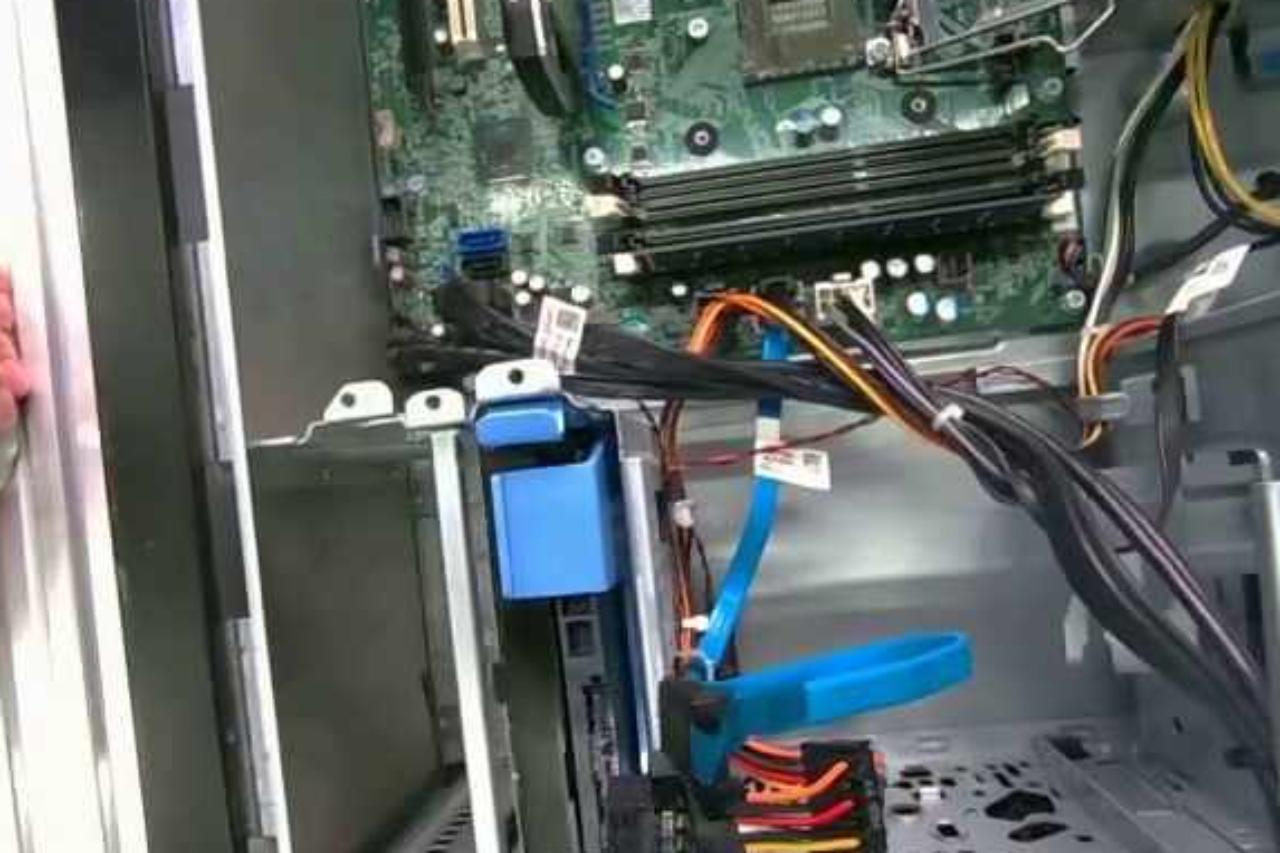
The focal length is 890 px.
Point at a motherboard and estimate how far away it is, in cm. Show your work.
Position in the image: (635, 121)
Endpoints: (376, 137), (1077, 137)
Size in pixels = 1077 − 376 = 701 px
Physical size ≈ 24.1 cm
Depth = focal length × physical size ÷ size in pixels = 890 × 24.1 ÷ 701 = 30.6 cm
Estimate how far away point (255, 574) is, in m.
0.178
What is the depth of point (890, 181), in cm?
29.8
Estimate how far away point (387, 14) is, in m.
0.329
